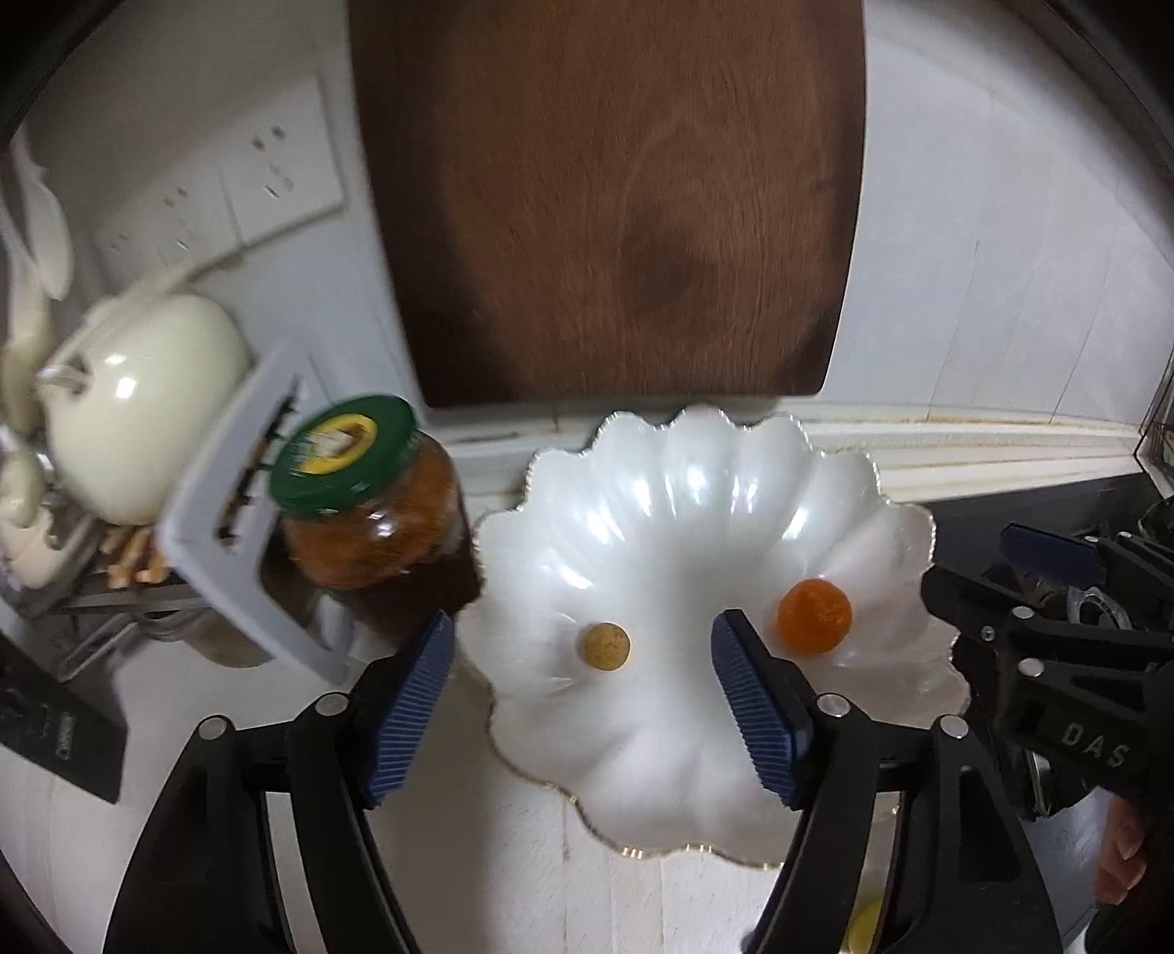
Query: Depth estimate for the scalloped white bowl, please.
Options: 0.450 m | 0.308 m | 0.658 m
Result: 0.308 m
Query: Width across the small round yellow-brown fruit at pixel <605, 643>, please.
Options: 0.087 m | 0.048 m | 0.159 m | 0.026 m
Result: 0.026 m
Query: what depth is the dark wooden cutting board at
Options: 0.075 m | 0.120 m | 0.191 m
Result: 0.191 m
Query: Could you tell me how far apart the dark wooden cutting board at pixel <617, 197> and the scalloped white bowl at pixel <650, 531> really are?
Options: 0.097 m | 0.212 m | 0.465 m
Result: 0.212 m
